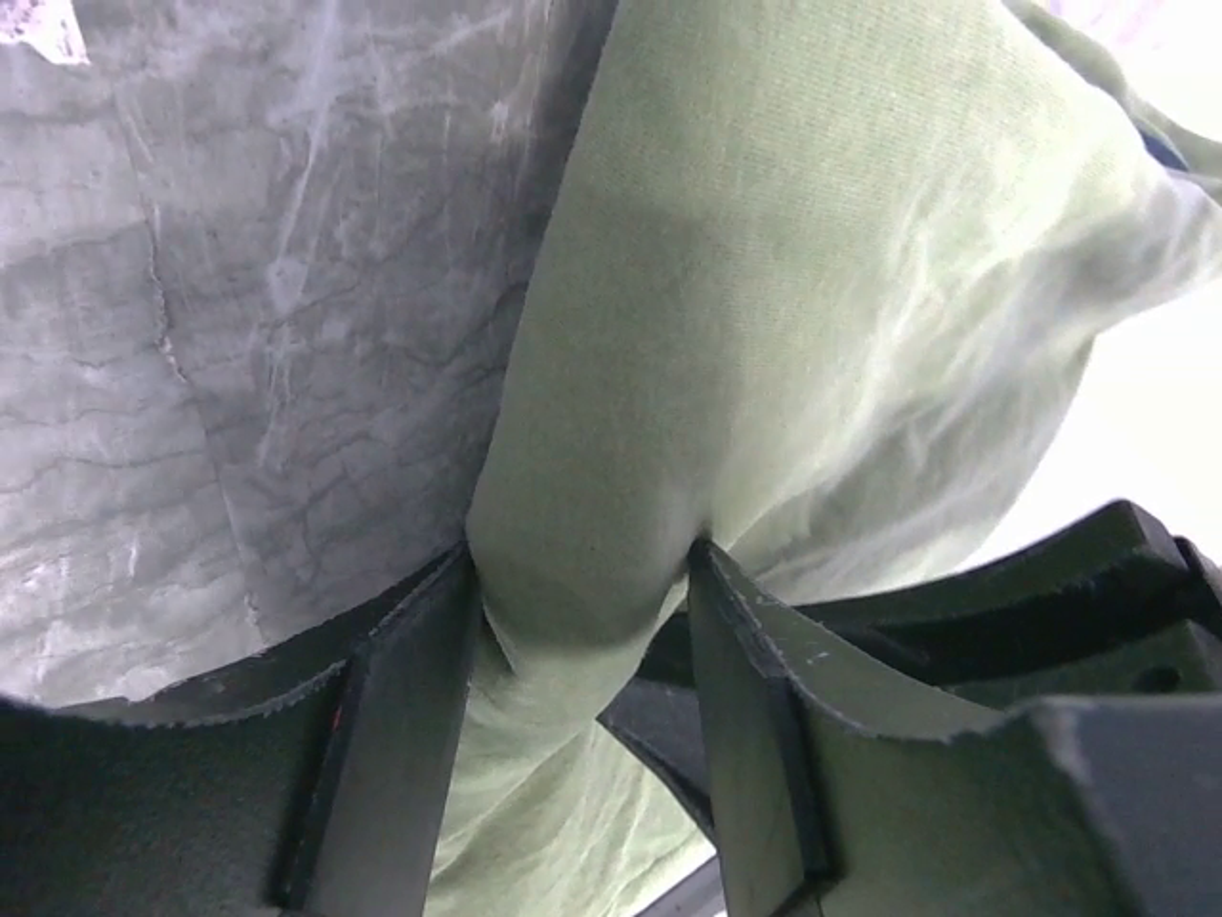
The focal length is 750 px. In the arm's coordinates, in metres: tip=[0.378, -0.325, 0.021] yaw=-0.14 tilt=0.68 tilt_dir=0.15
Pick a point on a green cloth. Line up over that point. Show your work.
Green cloth: pixel (850, 230)
Going straight down, the gripper lands at: (578, 552)
Gap right in the picture ≈ 0.042 m
Gap up in the picture ≈ 0.062 m
Picture right, in the arm's axes = (cos(yaw), sin(yaw)) = (cos(-0.14), sin(-0.14)) = (0.990, -0.140)
Picture up, in the arm's axes = (-sin(yaw), cos(yaw)) = (0.140, 0.990)
Move = gap right × picture right + gap up × picture up = 0.042 × (0.990, -0.140) + 0.062 × (0.140, 0.990) = (0.050, 0.055) m
New position = tip + move = (0.378, -0.325) + (0.050, 0.055) = (0.428, -0.270) m
Distance to move = √(0.050² + 0.055²) = 0.074 m
Already lined up (within 0.02 m)? 0.074 ≥ 0.02, so no
